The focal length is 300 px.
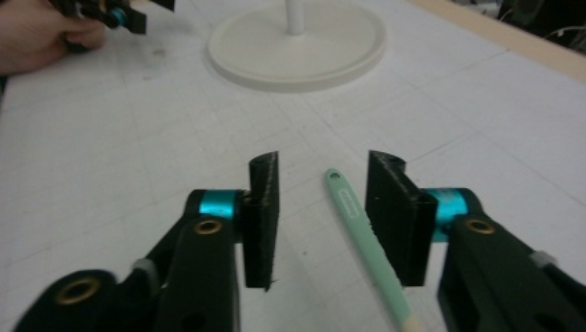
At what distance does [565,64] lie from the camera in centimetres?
29.9

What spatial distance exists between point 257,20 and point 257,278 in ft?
1.245

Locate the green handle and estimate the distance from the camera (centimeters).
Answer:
(355, 223), 19.2 centimeters

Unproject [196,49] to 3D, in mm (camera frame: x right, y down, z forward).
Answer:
(-117, -143, 367)

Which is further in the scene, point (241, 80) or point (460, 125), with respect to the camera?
point (241, 80)

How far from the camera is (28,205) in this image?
22.1cm

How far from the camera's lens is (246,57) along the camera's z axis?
322 mm

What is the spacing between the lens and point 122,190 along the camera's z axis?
0.739ft

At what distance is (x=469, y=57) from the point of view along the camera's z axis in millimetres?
317

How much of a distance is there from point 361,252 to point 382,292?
2.5cm

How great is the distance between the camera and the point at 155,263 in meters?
0.066

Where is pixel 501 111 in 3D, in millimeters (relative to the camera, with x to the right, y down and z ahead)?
(180, -47, 258)

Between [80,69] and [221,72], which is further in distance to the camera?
[80,69]

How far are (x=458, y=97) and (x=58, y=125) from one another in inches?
14.76

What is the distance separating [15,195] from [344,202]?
249 millimetres

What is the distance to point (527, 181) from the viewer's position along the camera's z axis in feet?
0.685

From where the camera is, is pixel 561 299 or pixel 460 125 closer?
pixel 561 299

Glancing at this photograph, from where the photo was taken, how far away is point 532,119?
250 millimetres
